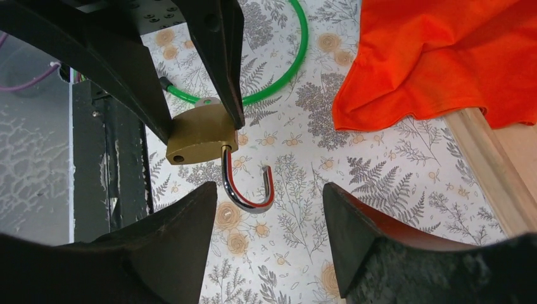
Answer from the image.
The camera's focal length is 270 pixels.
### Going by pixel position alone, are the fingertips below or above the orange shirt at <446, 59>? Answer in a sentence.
In the photo, the fingertips are below the orange shirt at <446, 59>.

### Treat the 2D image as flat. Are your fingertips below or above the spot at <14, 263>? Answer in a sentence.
In the 2D image, the fingertips are above the spot at <14, 263>.

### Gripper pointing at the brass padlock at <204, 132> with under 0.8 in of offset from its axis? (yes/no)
no

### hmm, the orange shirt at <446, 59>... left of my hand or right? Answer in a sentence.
That's right.

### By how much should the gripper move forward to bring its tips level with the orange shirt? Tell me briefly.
Still 9.7 in.

